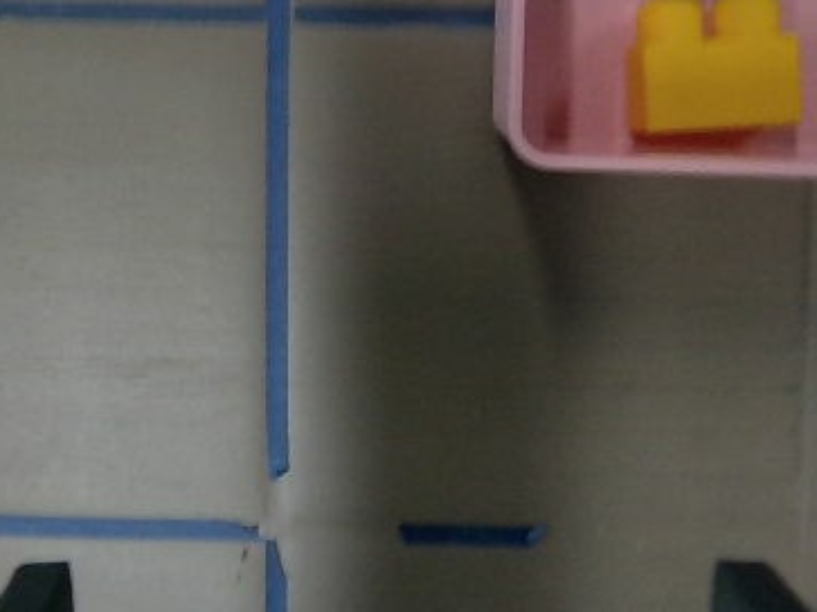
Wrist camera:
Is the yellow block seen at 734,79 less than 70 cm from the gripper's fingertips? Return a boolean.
True
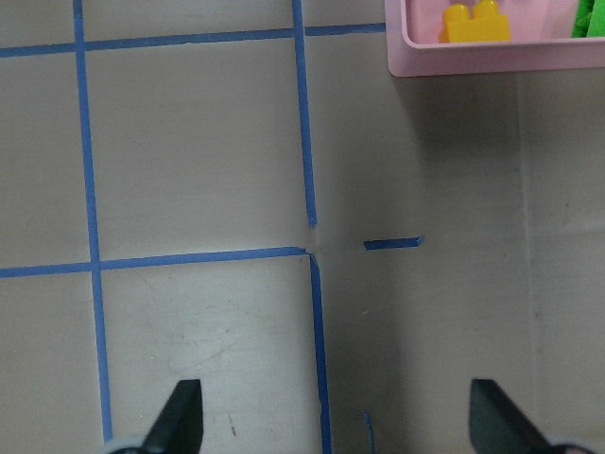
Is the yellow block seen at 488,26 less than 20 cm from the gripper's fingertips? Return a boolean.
False
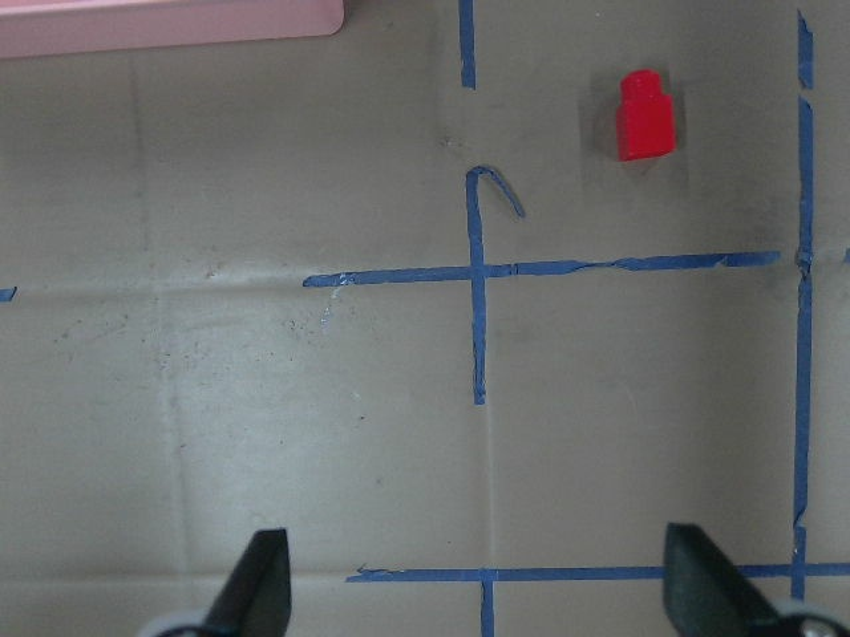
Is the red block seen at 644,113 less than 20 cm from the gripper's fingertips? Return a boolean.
False
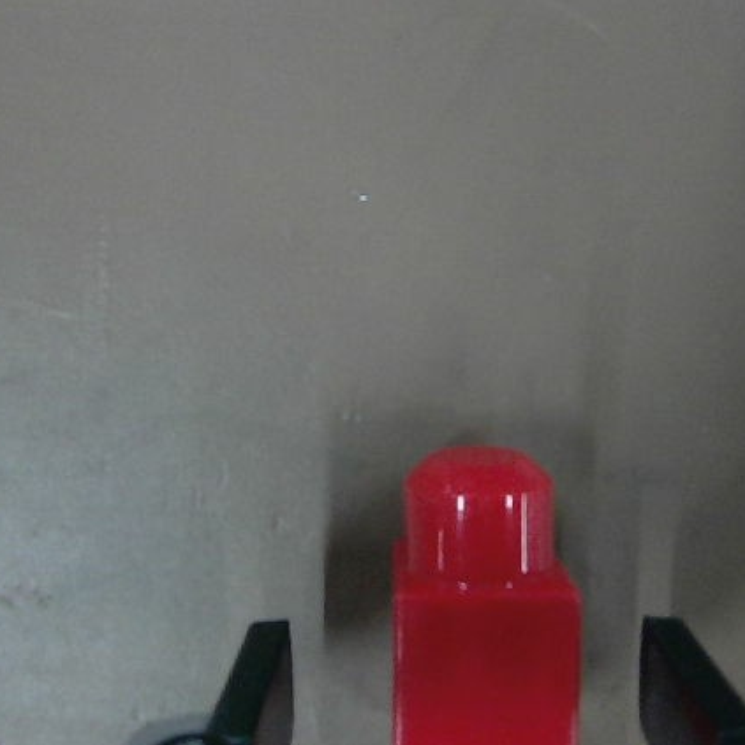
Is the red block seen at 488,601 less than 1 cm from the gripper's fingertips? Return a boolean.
False
